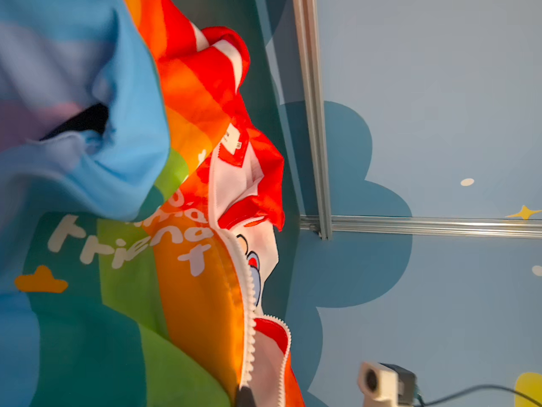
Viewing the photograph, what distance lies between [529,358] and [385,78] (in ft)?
2.083

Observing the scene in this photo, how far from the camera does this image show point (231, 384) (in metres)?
0.084

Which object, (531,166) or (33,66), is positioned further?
(531,166)

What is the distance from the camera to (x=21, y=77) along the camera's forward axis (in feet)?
0.384

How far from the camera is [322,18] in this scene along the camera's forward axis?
509 millimetres

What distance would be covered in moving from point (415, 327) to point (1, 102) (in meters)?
0.857

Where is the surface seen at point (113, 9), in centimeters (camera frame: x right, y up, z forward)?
(-5.9, 6.7, 10.6)

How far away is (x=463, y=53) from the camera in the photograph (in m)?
0.525

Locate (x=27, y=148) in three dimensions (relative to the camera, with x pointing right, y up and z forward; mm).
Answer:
(-101, 22, 108)

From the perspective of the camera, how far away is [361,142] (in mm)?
696

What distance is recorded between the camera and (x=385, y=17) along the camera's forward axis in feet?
1.629

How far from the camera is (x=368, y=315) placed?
2.560 ft

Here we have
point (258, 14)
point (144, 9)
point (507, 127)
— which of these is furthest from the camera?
point (507, 127)

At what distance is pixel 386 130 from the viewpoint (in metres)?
0.661

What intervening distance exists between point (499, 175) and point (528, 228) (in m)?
0.201

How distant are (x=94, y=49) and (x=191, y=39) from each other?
0.148m

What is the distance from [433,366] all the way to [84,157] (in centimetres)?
82.7

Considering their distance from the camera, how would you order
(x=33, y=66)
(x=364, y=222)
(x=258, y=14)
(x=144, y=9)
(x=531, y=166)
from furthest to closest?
(x=364, y=222) > (x=531, y=166) > (x=258, y=14) > (x=144, y=9) > (x=33, y=66)

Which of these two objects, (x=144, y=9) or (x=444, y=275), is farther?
(x=444, y=275)

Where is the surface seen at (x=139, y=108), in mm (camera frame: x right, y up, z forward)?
(-58, 38, 122)

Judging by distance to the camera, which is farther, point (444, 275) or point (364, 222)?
point (364, 222)

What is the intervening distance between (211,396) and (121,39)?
0.121 metres

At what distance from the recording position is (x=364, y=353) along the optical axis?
2.406 feet
